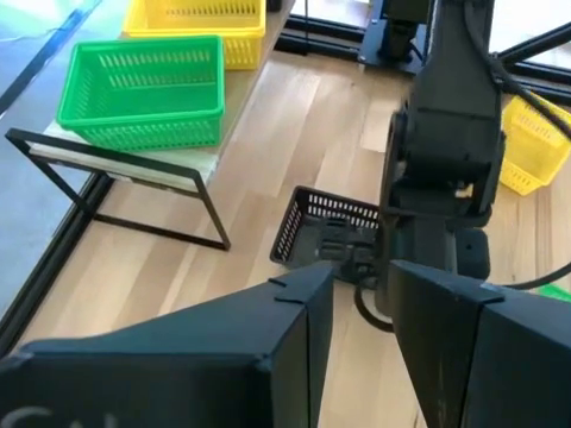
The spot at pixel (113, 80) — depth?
roughly 44.9 cm

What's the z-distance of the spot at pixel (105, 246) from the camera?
roughly 55.0 cm

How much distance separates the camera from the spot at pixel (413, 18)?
roughly 59.6 cm

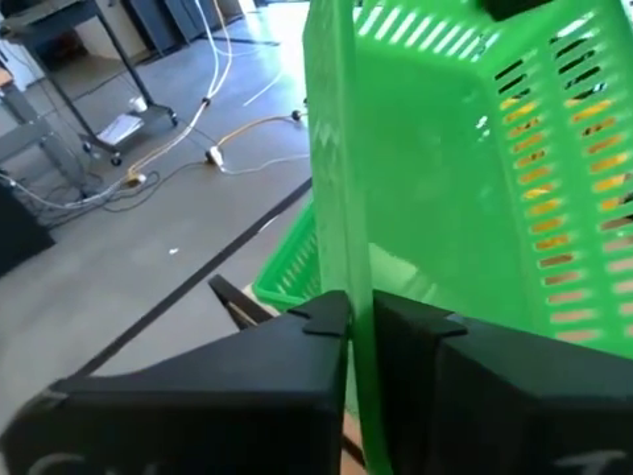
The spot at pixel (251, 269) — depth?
roughly 162.5 cm

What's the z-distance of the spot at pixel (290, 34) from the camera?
roughly 323.0 cm

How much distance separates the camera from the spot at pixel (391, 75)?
roughly 20.3 cm

